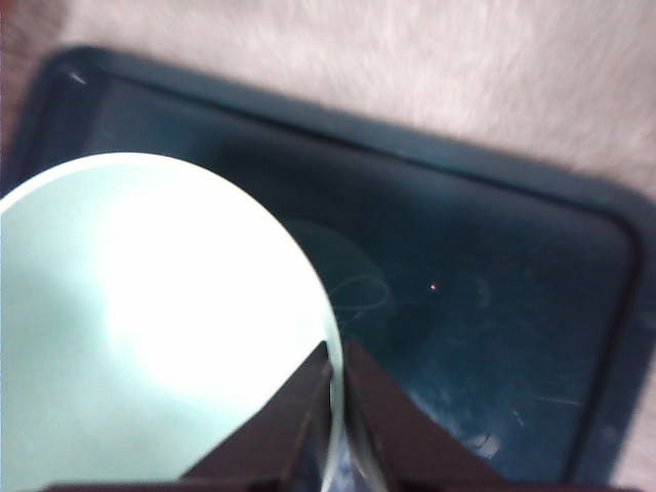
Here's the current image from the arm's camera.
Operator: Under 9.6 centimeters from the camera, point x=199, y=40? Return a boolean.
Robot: False
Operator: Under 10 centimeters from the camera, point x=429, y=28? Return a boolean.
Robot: False
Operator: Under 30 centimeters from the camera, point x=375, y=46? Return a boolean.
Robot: True
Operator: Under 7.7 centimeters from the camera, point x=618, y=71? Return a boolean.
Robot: False
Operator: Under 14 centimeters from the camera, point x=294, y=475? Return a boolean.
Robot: True
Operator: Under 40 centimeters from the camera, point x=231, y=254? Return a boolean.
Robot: True
